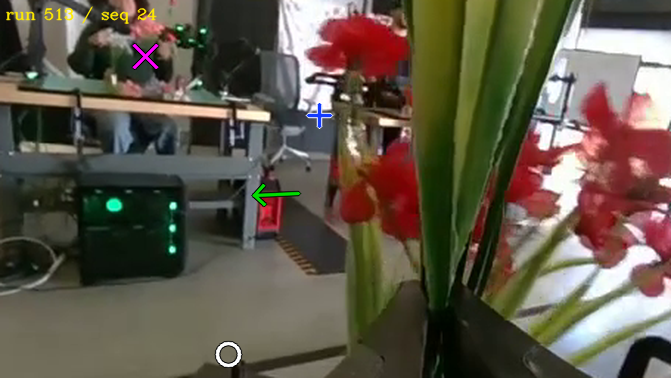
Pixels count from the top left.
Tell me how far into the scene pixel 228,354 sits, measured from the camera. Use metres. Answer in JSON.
{"answer_m": 1.89}
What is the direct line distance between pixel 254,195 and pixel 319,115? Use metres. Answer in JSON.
{"answer_m": 1.91}
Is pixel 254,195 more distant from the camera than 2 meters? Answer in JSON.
{"answer": true}
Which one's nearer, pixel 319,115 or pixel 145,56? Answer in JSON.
{"answer": "pixel 145,56"}
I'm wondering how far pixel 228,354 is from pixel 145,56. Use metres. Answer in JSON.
{"answer_m": 1.56}
